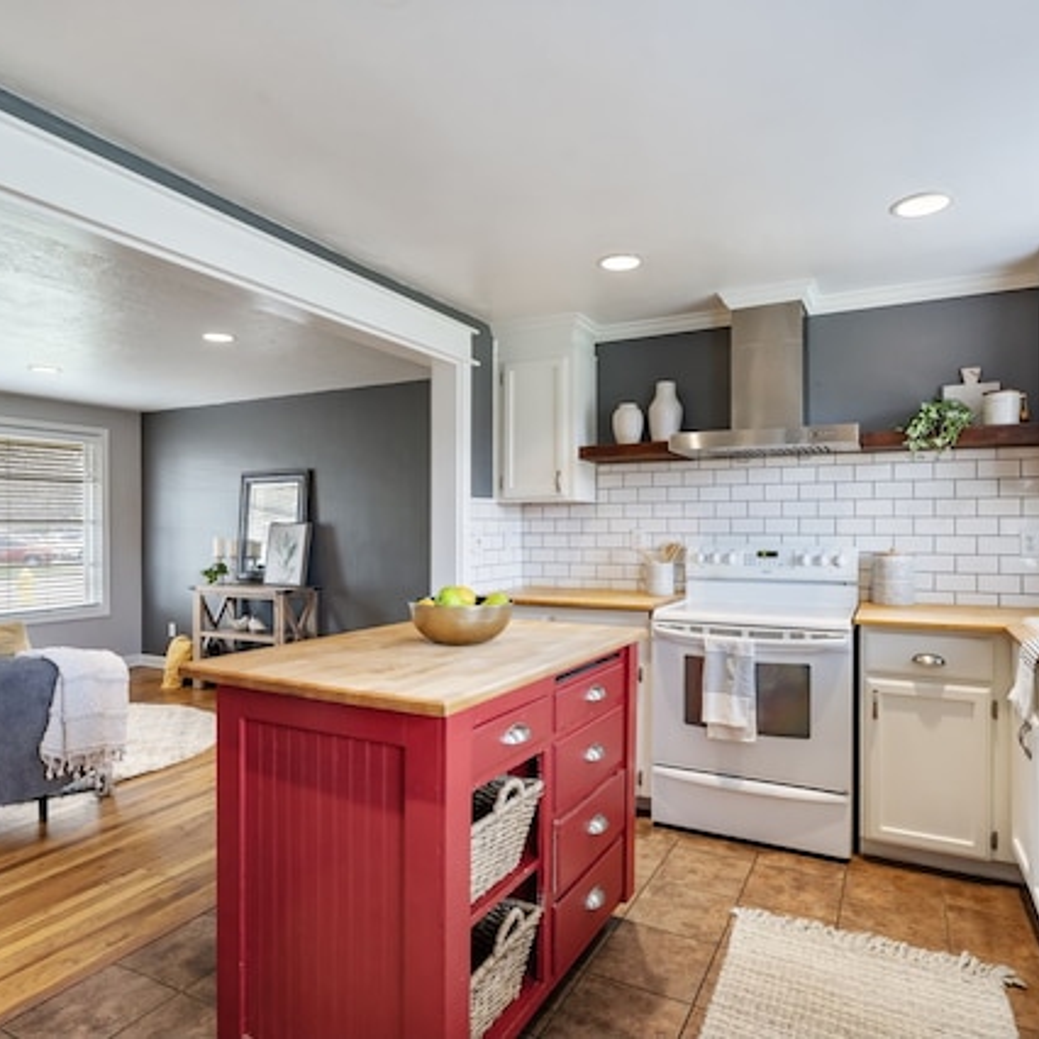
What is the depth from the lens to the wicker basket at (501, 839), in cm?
166.1
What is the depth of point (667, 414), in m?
3.613
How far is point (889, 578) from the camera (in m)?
3.124
